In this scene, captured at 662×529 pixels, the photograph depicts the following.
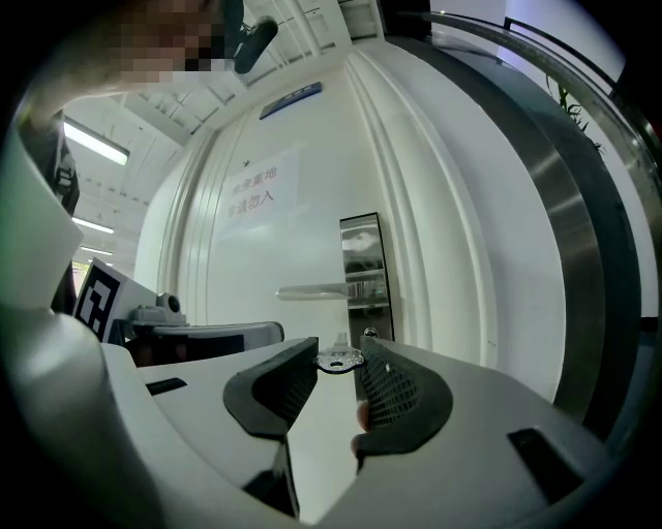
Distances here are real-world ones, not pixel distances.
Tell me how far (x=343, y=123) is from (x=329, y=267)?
37.9 centimetres

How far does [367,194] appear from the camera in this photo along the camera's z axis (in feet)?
0.885

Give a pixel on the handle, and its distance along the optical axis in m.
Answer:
(317, 293), 0.195 m

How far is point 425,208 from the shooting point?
0.631ft

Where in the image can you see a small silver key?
(338, 358)

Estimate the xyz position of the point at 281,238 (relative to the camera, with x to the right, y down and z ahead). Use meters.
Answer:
(-0.108, -0.051, 0.317)

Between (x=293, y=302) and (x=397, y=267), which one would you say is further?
(x=293, y=302)

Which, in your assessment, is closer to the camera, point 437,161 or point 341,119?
point 437,161

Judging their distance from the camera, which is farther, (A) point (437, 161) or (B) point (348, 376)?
(B) point (348, 376)

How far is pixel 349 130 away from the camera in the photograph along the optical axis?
1.042 ft

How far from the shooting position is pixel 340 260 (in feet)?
0.870

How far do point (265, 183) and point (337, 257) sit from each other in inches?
11.65

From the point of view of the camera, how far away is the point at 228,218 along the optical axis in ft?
1.308

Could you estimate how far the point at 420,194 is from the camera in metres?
0.198

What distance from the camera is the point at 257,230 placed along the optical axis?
34.6 centimetres

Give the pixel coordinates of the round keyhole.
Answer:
(369,334)

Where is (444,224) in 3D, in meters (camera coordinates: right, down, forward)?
(0.145, -0.049, 0.176)

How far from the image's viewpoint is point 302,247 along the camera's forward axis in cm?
29.6

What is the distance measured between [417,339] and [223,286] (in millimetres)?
434

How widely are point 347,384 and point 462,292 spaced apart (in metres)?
0.225
